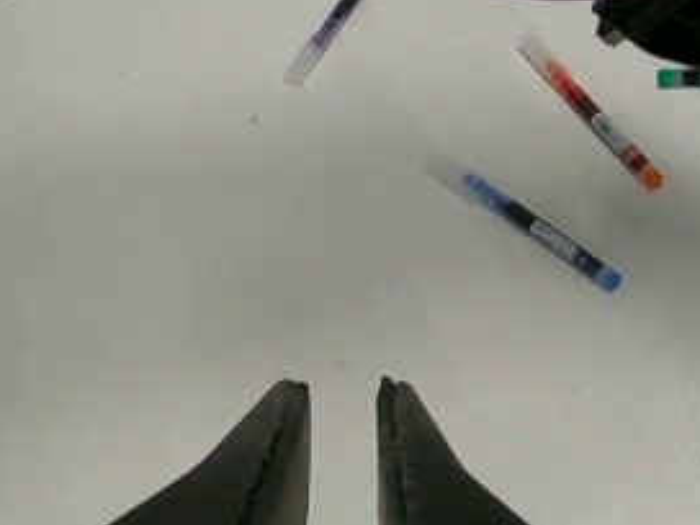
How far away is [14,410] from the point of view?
1.878 feet

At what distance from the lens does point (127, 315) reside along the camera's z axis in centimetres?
59.3

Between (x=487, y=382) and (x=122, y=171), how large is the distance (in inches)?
11.42

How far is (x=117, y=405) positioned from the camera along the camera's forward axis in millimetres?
558

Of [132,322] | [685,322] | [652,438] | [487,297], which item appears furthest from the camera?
[132,322]

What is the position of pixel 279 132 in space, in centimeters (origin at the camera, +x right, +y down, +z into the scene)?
(-4.4, -8.2, 64.8)

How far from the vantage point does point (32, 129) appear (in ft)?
2.32

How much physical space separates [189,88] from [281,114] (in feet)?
0.26

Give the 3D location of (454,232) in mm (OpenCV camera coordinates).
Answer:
(59, -16, 570)

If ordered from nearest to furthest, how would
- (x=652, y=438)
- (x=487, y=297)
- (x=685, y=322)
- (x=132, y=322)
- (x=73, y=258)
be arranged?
1. (x=652, y=438)
2. (x=685, y=322)
3. (x=487, y=297)
4. (x=132, y=322)
5. (x=73, y=258)

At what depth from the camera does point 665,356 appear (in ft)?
1.63

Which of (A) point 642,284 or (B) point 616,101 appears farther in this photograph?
(B) point 616,101

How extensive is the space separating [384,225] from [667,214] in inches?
6.23

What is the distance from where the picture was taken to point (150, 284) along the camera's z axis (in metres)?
0.60

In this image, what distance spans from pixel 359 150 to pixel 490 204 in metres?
0.10

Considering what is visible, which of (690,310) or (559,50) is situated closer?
(690,310)

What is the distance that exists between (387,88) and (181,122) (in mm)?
139

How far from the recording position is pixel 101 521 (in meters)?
0.52

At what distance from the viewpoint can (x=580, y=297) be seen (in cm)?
52.7

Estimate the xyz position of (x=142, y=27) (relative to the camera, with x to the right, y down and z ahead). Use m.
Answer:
(-0.150, -0.171, 0.744)

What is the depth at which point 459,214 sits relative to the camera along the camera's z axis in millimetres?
577

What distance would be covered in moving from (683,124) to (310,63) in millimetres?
247
